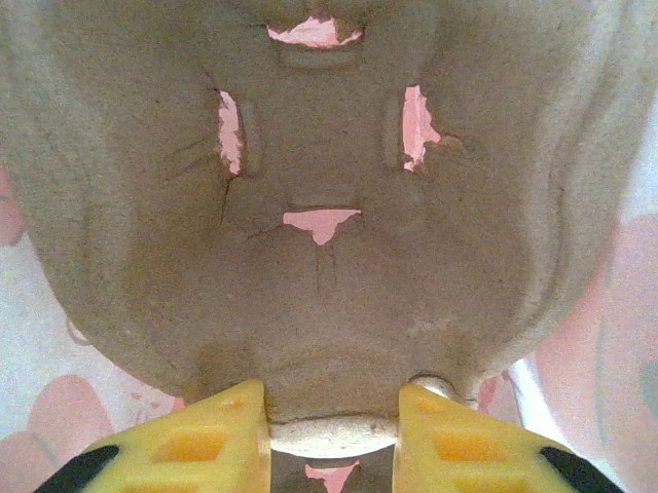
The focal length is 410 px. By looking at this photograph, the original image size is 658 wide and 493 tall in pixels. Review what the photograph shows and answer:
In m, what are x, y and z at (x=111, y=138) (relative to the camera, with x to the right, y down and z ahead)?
(-0.039, -0.020, 0.071)

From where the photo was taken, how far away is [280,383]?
8.3 centimetres

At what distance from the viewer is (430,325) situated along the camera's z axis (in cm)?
9.1

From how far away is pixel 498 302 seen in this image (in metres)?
0.085

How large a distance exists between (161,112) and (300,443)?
0.072m

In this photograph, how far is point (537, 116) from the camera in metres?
0.071

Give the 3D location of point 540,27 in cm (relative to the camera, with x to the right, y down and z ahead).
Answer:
(3.6, -3.8, 6.8)

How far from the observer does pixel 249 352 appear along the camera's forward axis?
0.281ft

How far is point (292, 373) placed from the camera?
84 millimetres

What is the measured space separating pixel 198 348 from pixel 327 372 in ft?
0.091

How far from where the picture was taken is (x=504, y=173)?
0.261ft

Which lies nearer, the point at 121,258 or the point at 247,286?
the point at 121,258

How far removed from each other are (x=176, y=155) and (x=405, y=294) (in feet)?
0.198

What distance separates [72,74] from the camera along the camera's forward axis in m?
0.065

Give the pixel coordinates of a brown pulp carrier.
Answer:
(329, 205)
